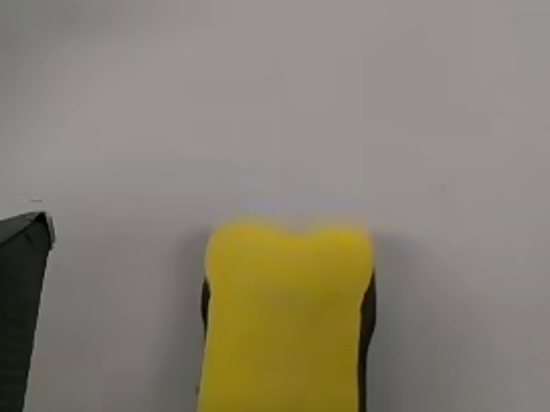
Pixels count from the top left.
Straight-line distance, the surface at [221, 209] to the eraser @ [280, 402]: 53mm.
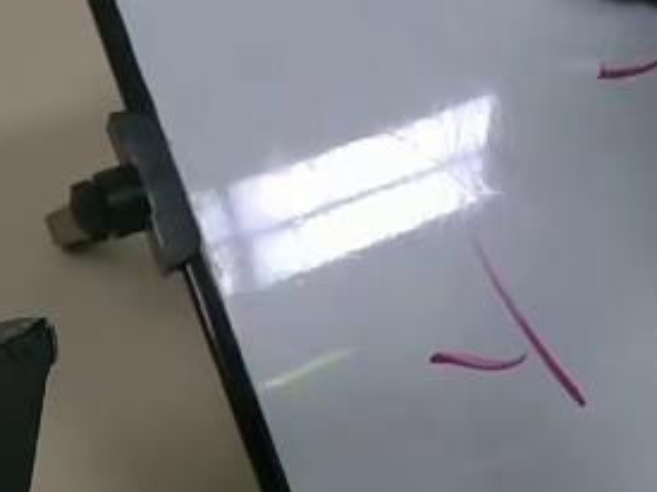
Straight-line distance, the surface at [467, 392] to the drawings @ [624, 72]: 88mm.
